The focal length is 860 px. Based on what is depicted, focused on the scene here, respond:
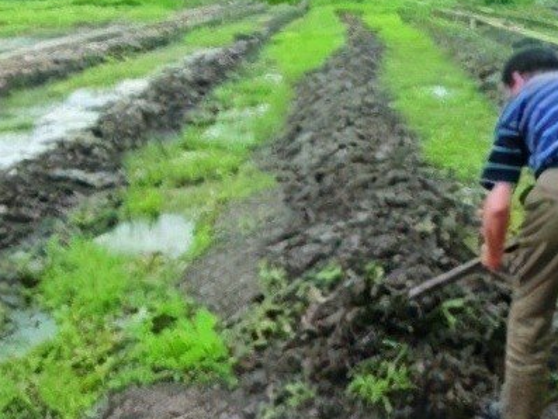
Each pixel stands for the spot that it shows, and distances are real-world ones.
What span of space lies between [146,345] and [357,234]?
1354mm

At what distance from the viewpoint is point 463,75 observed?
15040 millimetres

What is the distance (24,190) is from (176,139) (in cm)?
336

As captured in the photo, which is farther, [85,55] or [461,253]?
[85,55]

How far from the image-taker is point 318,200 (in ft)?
22.2

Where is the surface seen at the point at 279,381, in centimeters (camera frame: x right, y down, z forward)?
(0, 83, 416)

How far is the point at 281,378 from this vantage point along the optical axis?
417cm

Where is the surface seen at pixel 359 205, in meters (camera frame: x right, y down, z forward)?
(0.55, -0.02, 5.92)

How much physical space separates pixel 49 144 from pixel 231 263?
5323 millimetres

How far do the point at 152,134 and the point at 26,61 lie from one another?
655cm

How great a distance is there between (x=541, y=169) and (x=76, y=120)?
390 inches

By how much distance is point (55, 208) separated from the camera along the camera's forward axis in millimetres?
7874

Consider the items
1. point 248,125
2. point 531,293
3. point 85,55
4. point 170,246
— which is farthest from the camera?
point 85,55

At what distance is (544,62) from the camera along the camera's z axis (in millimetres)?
3293

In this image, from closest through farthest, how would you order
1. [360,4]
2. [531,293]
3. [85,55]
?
1. [531,293]
2. [85,55]
3. [360,4]

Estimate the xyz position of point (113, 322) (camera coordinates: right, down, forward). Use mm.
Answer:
(-976, 673, 5292)

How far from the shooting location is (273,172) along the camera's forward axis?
8.66 metres

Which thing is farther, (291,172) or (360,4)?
(360,4)

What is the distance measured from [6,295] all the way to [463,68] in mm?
11608

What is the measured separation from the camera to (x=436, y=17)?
100ft

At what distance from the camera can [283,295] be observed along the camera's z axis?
4.83 metres

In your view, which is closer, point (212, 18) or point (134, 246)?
point (134, 246)

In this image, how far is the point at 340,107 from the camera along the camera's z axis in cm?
1028
